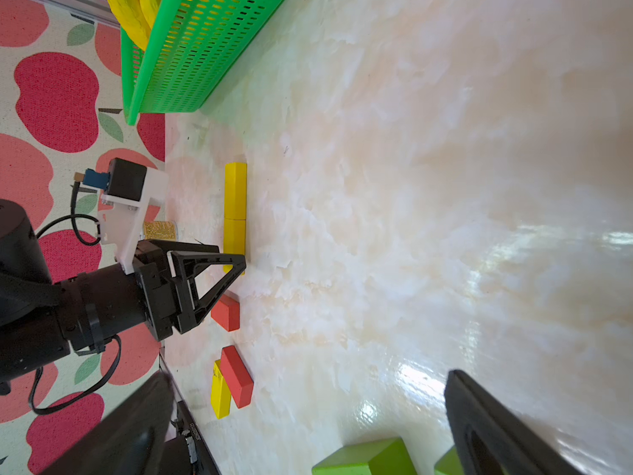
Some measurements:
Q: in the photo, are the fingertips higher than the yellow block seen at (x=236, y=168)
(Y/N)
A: N.
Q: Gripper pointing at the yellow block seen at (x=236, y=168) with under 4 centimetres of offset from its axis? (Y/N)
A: N.
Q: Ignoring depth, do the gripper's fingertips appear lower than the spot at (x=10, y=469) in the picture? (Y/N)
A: N.
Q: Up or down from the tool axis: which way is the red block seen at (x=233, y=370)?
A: Down.
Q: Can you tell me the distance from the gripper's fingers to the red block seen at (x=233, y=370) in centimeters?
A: 27 centimetres.
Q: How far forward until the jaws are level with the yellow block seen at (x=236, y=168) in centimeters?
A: 25 centimetres.
